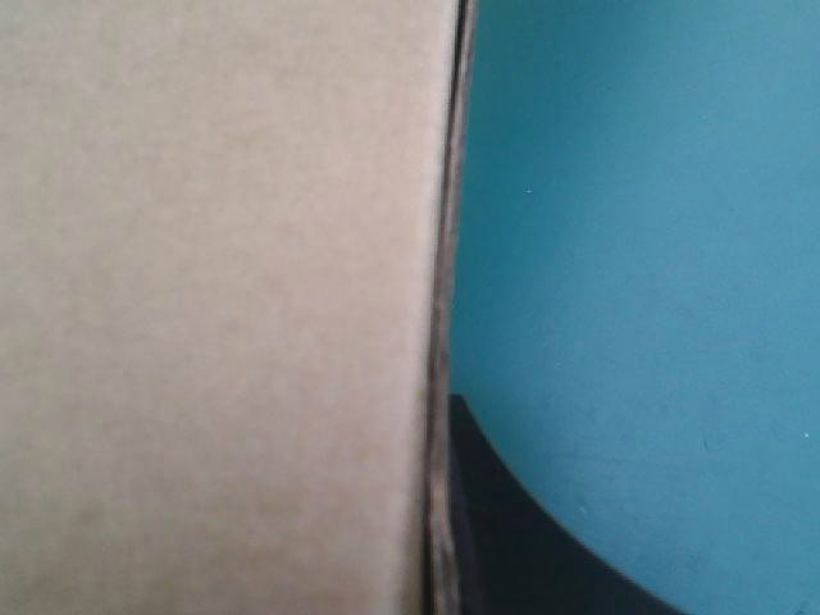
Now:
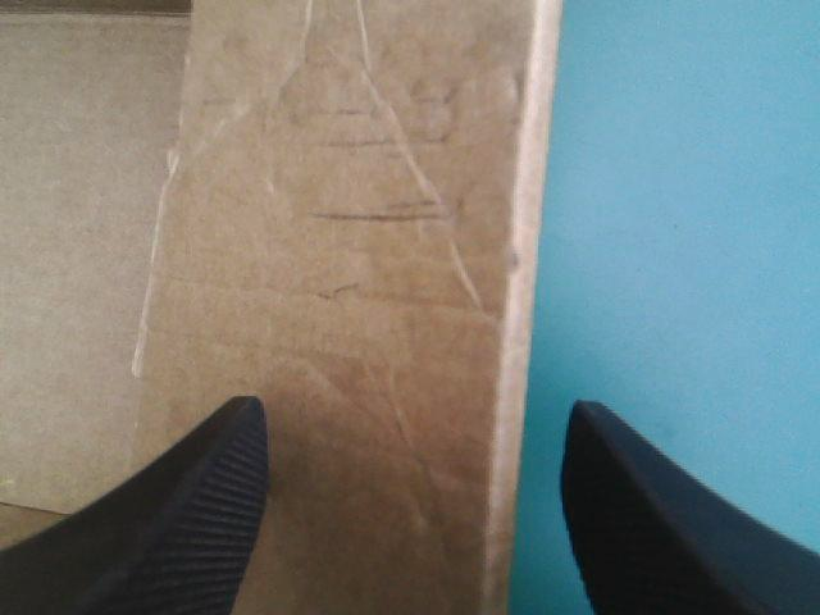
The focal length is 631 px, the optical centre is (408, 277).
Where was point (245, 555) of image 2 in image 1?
on the gripper
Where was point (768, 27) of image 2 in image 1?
[768, 44]
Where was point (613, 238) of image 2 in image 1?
[679, 190]
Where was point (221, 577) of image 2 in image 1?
on the gripper
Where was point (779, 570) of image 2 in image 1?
on the gripper
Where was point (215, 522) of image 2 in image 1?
on the gripper
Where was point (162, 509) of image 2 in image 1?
on the gripper
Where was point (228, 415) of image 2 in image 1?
on the gripper
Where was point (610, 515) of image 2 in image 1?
on the gripper
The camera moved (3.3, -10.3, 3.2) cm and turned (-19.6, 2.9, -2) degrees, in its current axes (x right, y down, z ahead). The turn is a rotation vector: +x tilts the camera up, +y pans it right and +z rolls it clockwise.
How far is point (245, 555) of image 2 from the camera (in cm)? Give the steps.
Same point in image 1: it moves with the camera, so can't triangulate
Estimated depth ≈ 10.9 cm
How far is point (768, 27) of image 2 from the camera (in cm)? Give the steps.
Same point in image 1: (768, 44)
Lens distortion: small
Corrected for the turn = (768, 44) rotated by (19.6, -2.9, 2) degrees = (810, -220)
Parallax in y = -220 - 27 = -247 px
Pixels from centre = -220 - 277 = -497 px
Depth = (focal length * move down - pixels from centre * move ahead) / parallax = (631 * (-10.3) - (-497) * 3.2) / (-247) = (-6499.3 - (-1590.4)) / (-247) = -4908.9 / (-247) = 19.9 cm
